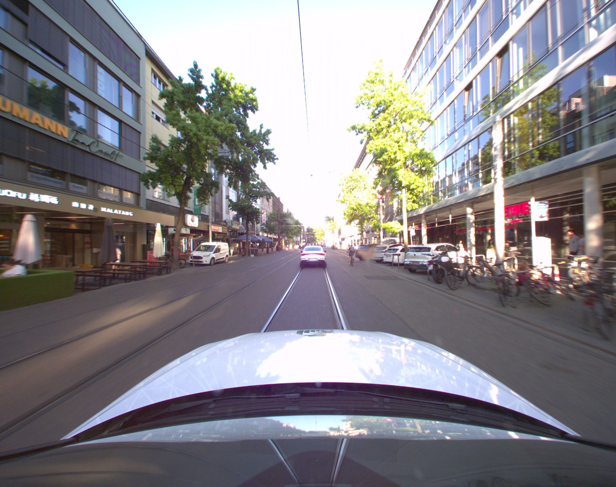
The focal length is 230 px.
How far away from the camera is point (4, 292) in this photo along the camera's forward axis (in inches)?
233

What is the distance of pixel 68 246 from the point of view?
14.5 m

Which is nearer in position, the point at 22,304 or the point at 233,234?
the point at 22,304

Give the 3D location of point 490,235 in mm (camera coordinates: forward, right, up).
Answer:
(20897, 16114, 636)

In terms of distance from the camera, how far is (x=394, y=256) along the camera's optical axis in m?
16.6

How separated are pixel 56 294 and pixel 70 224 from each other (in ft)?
33.2

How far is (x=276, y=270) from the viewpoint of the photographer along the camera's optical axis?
13821mm

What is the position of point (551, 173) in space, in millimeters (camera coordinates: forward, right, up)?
(9048, 9385, 2660)

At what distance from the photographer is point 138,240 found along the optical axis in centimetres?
1731

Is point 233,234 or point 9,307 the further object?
point 233,234

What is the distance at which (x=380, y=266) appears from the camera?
55.3ft

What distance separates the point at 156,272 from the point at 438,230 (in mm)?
26611

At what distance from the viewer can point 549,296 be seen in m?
5.77

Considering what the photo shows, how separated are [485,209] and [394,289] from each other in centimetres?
1452

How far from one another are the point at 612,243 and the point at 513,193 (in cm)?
415

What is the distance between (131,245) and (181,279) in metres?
9.06

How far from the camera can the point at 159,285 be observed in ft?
30.1

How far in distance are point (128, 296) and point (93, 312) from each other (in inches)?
70.3

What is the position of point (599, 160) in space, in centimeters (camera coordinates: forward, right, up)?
(756, 941, 264)

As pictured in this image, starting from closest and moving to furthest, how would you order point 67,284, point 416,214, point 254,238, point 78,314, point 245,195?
1. point 78,314
2. point 67,284
3. point 416,214
4. point 245,195
5. point 254,238

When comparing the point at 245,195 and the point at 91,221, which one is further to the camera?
the point at 245,195

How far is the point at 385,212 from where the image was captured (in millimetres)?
31420

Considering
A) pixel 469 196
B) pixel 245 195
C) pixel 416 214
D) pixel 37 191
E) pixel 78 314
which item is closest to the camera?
pixel 78 314
